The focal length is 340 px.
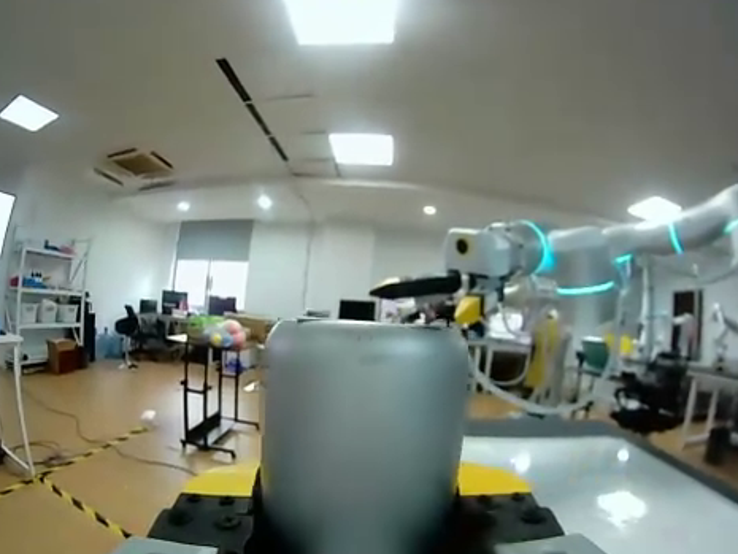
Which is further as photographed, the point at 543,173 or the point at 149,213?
the point at 149,213

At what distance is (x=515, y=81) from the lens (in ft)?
6.316

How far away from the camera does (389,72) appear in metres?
2.060

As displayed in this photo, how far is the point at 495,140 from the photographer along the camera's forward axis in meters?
2.788

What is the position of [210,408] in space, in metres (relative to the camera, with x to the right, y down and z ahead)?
(-1.372, 1.102, 2.500)

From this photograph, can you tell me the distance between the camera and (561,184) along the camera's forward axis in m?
3.358

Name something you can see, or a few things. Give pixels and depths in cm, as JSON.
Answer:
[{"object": "probe", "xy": [361, 451], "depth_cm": 6.4}]

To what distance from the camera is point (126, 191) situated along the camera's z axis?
12.970ft

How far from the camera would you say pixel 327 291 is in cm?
477.1

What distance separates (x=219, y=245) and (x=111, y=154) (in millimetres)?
2371

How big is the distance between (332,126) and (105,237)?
12.463ft

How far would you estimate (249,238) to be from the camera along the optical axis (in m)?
4.939

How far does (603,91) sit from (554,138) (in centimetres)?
82.1

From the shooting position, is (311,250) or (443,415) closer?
(443,415)

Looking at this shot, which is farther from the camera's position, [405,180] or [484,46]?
[405,180]

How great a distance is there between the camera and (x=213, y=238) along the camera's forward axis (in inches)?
195.45

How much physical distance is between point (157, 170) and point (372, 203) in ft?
9.636

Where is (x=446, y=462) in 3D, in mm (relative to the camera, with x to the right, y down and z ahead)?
(19, 43, 69)
